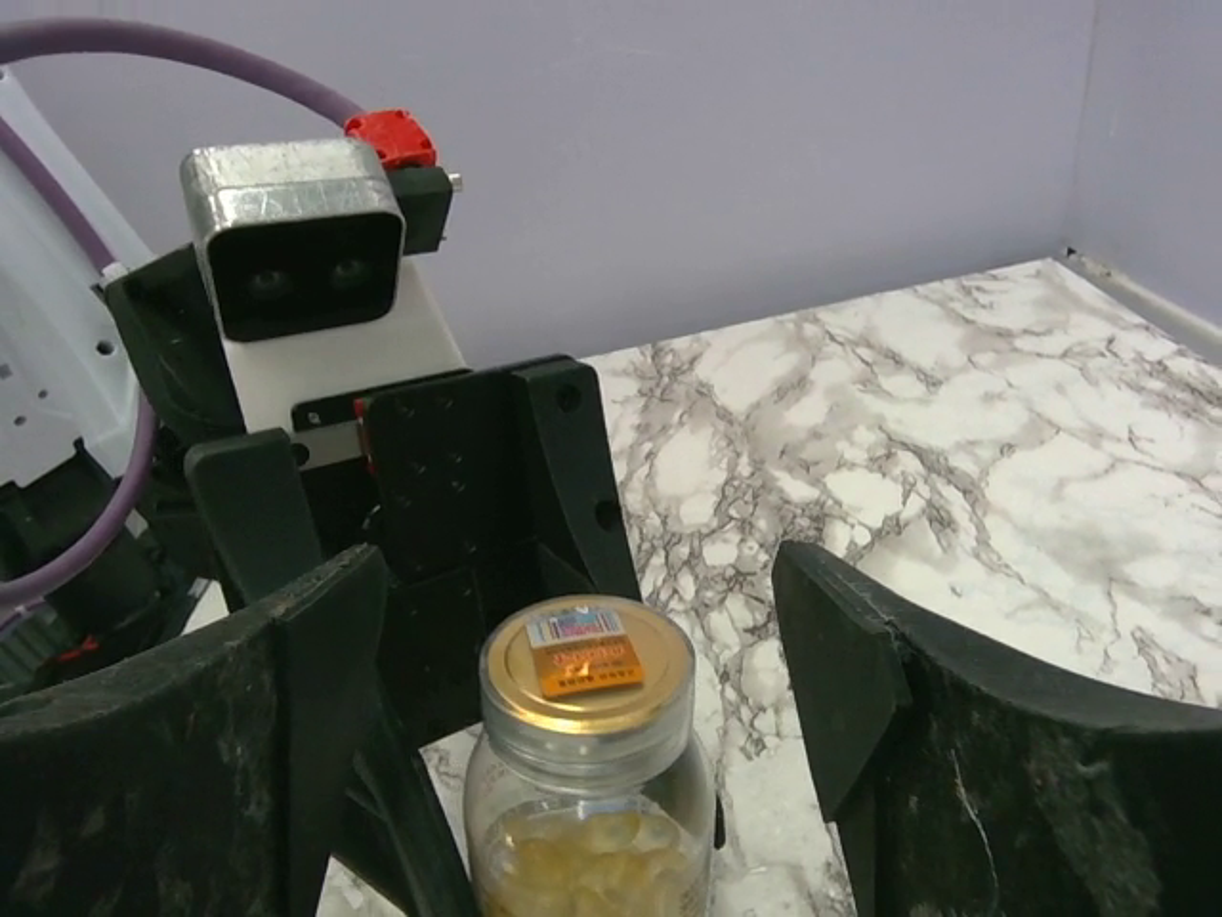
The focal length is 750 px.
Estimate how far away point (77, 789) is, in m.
0.061
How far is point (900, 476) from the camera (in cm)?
46.5
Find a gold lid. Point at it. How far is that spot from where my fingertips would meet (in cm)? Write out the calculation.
Where the fingertips would meet: at (580, 554), depth ≈ 14.9 cm
Gold lid: at (604, 711), depth ≈ 12.3 cm
Forward = object depth − fingertip depth = 12.3 − 14.9 = -2.6 cm
Right of the fingertips ≈ 0.5 cm
Down from the fingertips ≈ 2.3 cm
Straight-line distance = √(forward² + right² + down²) = √((-2.6)² + 0.5² + 2.3²) = 3.5 cm
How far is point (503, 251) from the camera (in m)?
0.668
